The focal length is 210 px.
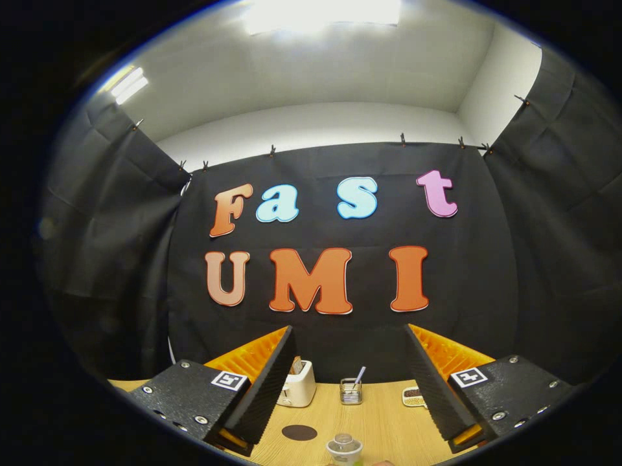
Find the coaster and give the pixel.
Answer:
(299,432)

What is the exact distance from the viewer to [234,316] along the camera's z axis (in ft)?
2.864

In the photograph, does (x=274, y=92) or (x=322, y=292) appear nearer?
(x=322, y=292)

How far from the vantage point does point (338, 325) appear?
2.405 feet

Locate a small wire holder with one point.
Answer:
(350,391)

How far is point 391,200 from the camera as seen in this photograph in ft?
2.877

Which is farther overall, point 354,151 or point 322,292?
point 354,151

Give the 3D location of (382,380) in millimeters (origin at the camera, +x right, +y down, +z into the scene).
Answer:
(247, 667, 601)

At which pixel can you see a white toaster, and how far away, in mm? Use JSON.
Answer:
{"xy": [298, 385], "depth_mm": 467}

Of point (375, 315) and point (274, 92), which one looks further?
point (274, 92)

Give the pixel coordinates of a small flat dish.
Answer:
(413, 396)

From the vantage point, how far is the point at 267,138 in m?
1.981

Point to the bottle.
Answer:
(344, 448)

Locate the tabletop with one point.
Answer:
[376, 421]

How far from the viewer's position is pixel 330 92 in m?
1.893

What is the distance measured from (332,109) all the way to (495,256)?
226.6 centimetres

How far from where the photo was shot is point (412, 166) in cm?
93.8

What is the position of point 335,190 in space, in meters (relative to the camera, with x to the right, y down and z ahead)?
(0.109, -0.229, 0.978)

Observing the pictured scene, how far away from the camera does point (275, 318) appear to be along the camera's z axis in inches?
31.94

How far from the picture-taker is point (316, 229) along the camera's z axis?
36.00 inches

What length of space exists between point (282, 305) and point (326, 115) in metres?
2.140

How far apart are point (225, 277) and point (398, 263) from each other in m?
0.793

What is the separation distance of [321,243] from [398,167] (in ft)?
1.927
